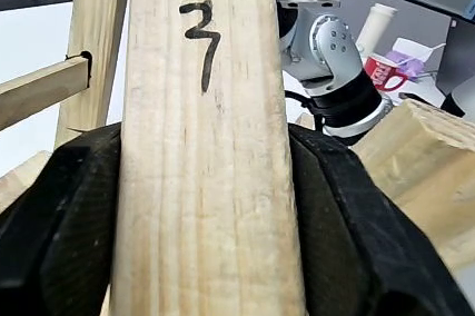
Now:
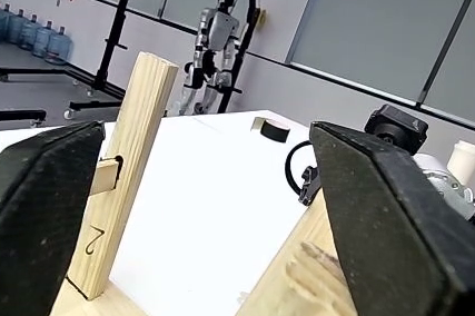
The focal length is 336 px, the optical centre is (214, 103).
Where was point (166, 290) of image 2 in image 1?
hidden
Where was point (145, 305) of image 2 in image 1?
hidden
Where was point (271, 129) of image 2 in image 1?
hidden
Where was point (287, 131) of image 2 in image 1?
hidden
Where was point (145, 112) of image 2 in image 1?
moved
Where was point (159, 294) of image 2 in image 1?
hidden
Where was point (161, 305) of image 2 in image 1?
hidden
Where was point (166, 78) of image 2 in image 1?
moved
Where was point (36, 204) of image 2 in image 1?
on the gripper
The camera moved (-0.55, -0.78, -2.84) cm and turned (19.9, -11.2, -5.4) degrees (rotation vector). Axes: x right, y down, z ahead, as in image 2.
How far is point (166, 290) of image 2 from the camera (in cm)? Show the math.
Match in image 1: hidden, so can't triangulate
Depth by eye ~ 34.6 cm
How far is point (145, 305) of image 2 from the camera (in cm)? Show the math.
Match in image 1: hidden, so can't triangulate
Depth by eye ~ 31.7 cm
